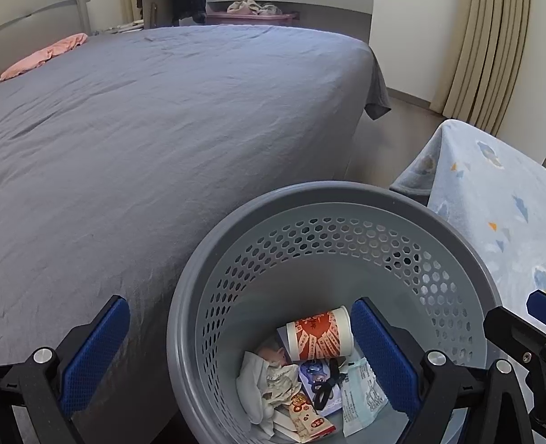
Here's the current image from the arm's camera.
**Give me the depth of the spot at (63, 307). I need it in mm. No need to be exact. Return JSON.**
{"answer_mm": 147}

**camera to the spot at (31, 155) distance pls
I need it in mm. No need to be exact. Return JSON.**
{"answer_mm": 260}

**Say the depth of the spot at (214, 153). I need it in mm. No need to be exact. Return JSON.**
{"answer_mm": 275}

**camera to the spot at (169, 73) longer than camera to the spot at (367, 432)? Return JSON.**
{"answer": true}

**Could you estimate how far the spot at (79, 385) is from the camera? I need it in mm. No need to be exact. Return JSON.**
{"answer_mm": 54}

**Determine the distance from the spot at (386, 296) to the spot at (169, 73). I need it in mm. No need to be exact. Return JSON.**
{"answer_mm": 526}

